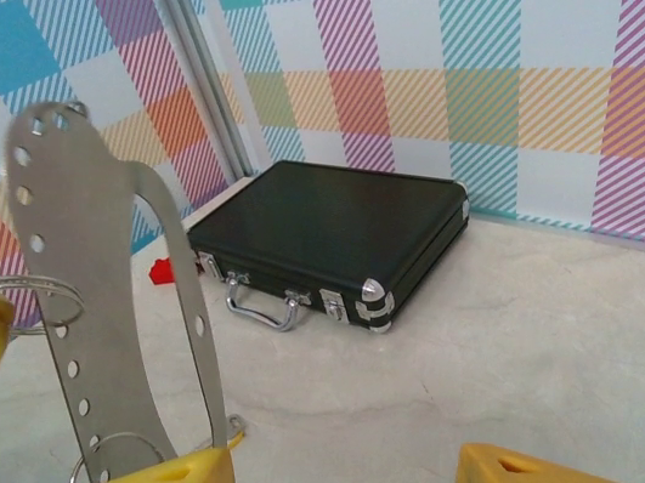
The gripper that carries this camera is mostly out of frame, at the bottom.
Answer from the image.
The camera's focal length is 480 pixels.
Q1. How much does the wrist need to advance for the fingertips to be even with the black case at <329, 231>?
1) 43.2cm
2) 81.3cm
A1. 1

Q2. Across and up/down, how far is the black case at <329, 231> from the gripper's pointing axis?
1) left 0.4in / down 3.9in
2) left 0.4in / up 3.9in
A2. 1

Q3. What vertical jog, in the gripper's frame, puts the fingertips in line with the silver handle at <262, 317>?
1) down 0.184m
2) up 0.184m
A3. 1

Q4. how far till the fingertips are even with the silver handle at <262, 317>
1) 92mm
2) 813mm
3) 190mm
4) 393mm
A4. 4

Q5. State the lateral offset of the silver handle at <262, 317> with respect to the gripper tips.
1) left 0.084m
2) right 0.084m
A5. 1

